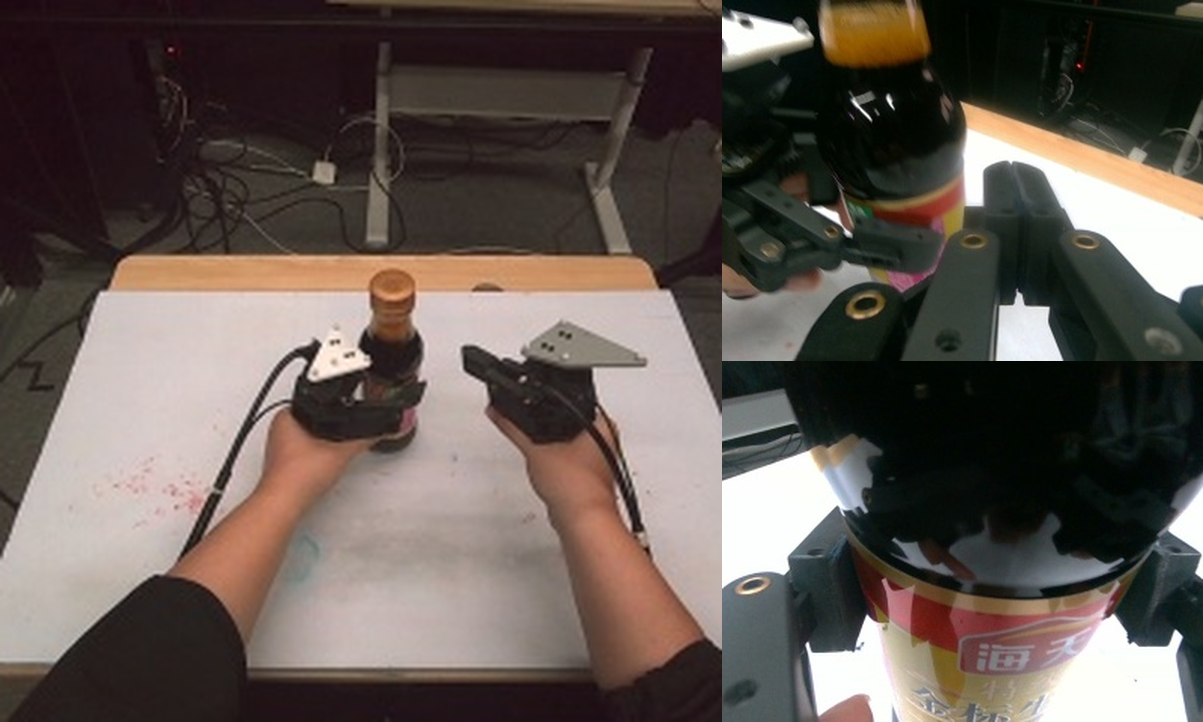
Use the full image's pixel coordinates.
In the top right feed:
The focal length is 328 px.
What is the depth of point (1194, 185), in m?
0.40
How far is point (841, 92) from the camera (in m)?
0.12
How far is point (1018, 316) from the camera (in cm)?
23.8
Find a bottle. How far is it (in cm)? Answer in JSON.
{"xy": [889, 142], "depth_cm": 12.4}
